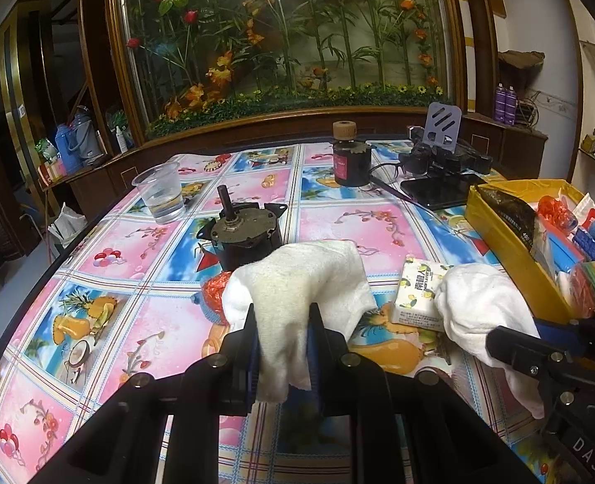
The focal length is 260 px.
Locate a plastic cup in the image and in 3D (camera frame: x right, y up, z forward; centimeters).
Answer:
(160, 193), at (-19.5, 7.0, 32.2)

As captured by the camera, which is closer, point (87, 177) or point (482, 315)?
point (482, 315)

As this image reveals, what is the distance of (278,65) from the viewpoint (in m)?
1.06

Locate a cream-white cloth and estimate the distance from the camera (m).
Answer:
(306, 276), 0.113 m

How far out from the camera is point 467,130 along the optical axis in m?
1.06

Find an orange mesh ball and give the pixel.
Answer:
(214, 292)

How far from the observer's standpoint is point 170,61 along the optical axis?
3.287 feet

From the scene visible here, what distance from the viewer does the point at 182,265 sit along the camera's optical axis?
0.26 meters

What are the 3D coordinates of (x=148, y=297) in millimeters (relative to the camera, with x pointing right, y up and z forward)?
(-151, -57, 225)

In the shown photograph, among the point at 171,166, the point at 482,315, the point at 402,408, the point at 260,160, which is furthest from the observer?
the point at 260,160

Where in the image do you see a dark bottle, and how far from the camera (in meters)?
(349,159), 0.343 meters

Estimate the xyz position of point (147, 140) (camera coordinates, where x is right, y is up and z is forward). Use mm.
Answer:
(-876, 603, 1229)

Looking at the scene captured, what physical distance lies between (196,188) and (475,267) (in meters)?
0.45

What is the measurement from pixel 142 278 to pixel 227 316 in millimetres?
200

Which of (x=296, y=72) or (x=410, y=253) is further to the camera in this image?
(x=296, y=72)

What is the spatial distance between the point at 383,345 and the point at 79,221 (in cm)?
204.2

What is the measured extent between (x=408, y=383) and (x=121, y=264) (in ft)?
1.10

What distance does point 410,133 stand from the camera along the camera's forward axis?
0.52 metres

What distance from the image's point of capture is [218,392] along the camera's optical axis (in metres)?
0.07

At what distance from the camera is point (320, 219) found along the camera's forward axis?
0.30m

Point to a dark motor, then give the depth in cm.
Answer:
(243, 238), 19.0 cm

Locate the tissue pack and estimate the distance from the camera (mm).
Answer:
(416, 296), 166 mm

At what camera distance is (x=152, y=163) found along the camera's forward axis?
1248mm
